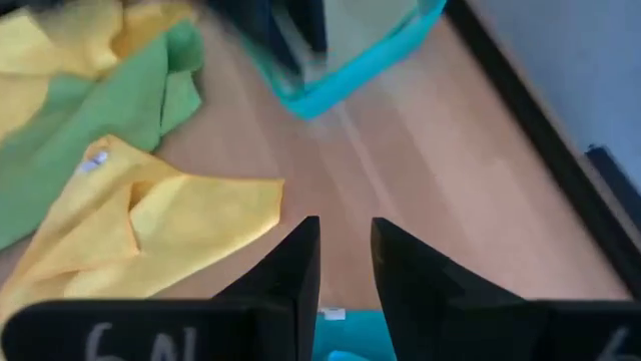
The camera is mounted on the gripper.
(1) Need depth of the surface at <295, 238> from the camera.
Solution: 9.0 centimetres
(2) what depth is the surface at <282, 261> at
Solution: 7.5 centimetres
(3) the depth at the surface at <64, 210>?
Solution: 35.6 centimetres
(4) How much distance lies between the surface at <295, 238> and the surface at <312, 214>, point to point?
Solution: 25.1 centimetres
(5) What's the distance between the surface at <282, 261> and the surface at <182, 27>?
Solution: 38.8 centimetres
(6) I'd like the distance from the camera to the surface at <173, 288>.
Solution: 33.5 centimetres
